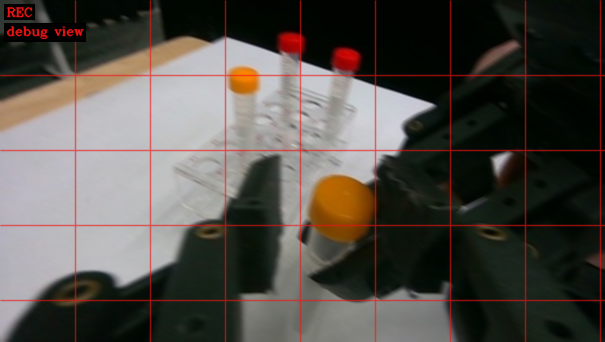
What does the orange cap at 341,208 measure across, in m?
0.021 meters

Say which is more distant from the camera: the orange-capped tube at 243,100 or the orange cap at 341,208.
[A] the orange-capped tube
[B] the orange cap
A

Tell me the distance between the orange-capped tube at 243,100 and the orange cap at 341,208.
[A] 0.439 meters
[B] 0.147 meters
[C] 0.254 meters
B

